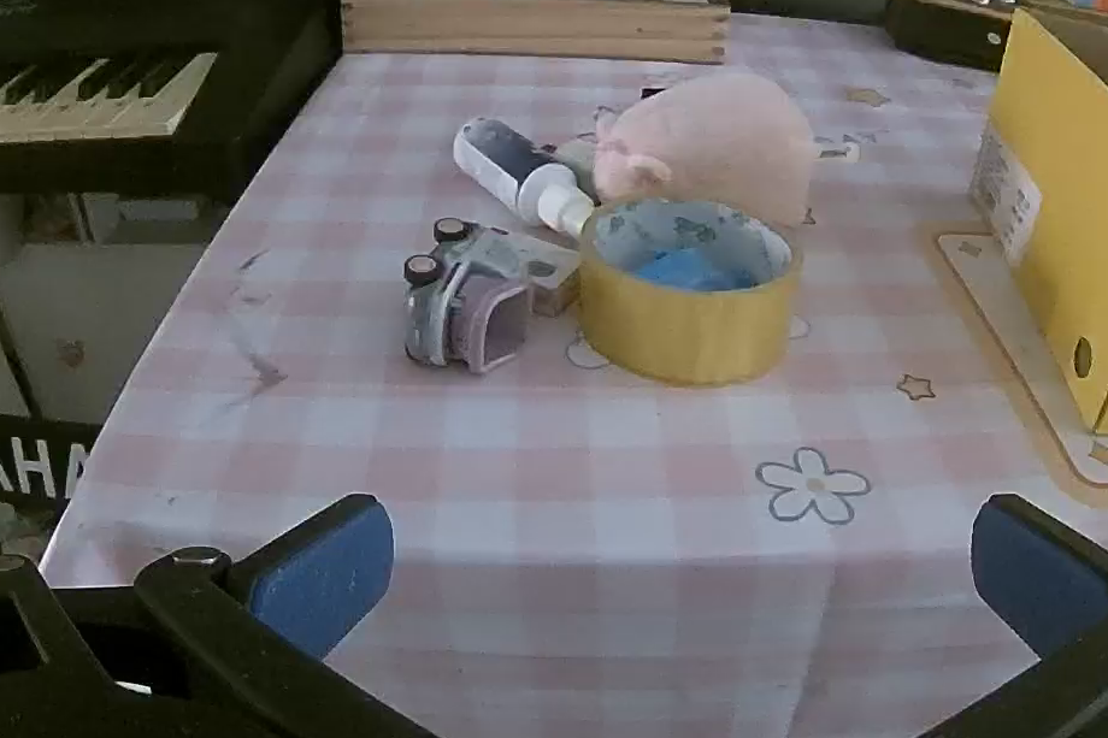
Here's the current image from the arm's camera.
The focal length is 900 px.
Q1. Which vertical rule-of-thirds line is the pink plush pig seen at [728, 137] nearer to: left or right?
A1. Right.

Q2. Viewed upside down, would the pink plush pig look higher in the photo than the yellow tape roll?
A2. No.

